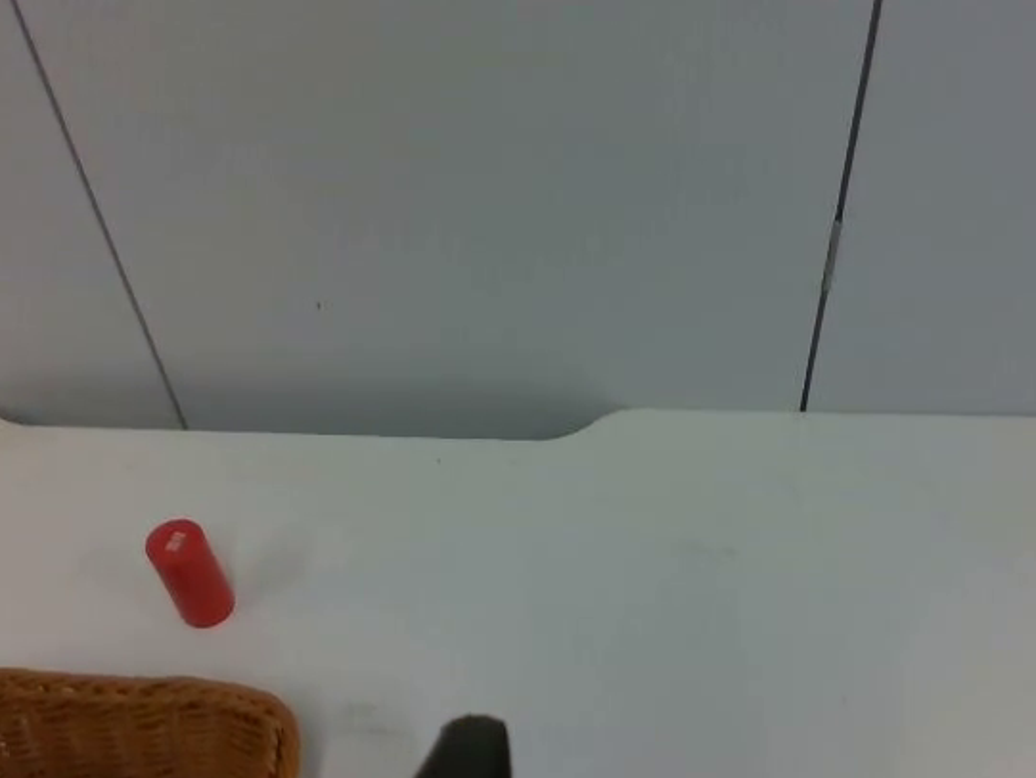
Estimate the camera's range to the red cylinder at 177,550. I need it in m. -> approx. 0.57 m
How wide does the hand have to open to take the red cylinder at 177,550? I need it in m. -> approx. 0.03 m
